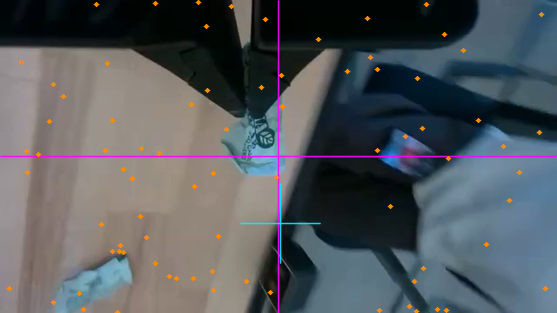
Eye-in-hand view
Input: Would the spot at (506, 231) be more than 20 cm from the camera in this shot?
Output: Yes.
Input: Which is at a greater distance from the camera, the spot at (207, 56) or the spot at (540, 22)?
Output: The spot at (540, 22).
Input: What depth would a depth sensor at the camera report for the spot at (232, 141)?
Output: 13.4 cm.
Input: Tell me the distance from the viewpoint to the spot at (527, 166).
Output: 45.7 cm.
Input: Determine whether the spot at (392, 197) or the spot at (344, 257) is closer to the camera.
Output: The spot at (392, 197).
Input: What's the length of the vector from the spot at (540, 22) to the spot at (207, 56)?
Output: 186.0 cm.
